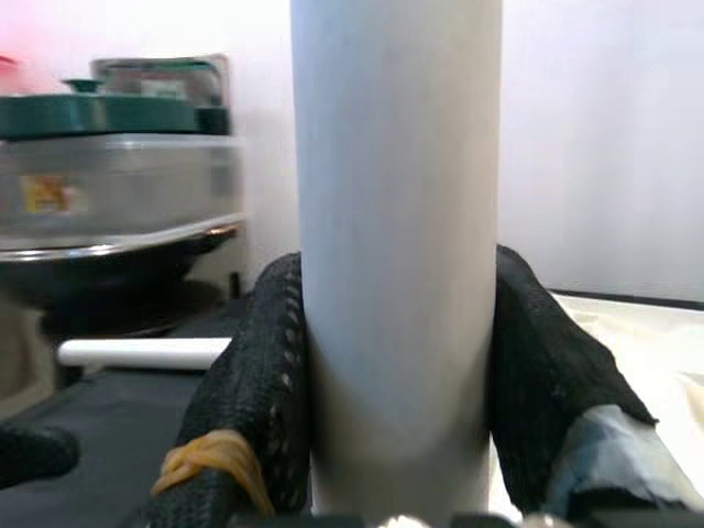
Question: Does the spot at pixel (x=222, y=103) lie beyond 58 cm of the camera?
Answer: Yes.

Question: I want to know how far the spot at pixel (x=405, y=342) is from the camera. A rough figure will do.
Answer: 6 cm.

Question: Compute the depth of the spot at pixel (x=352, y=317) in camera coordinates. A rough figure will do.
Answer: 6 cm.

